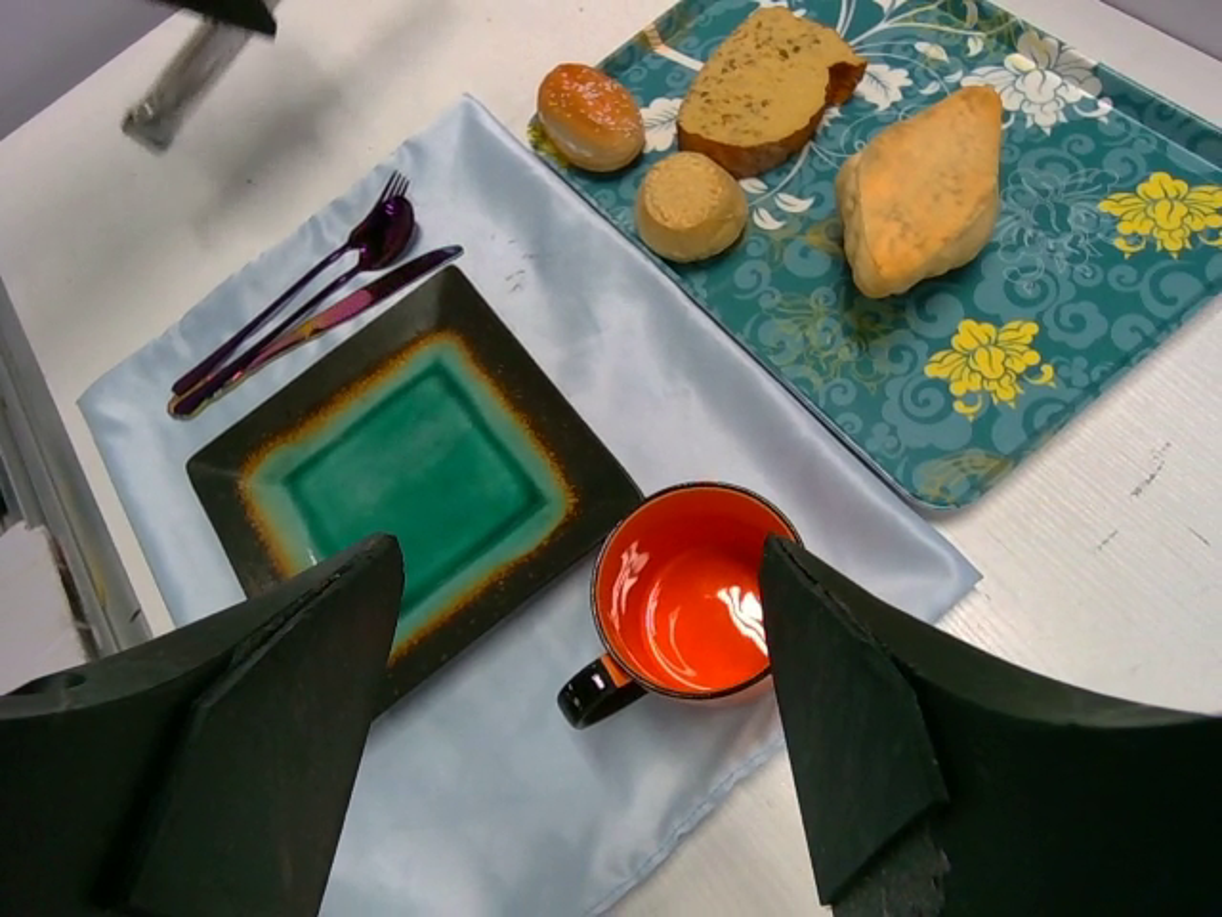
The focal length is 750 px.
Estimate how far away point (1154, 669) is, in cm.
32.7
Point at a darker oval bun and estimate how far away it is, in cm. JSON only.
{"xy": [589, 115], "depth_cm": 45.9}
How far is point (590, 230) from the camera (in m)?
0.467
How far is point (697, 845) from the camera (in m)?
0.340
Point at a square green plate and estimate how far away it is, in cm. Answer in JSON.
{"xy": [411, 459], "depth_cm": 44.0}
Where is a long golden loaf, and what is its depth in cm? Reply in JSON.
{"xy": [921, 188], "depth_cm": 37.5}
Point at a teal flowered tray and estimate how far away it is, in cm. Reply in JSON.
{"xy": [1070, 306], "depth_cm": 39.0}
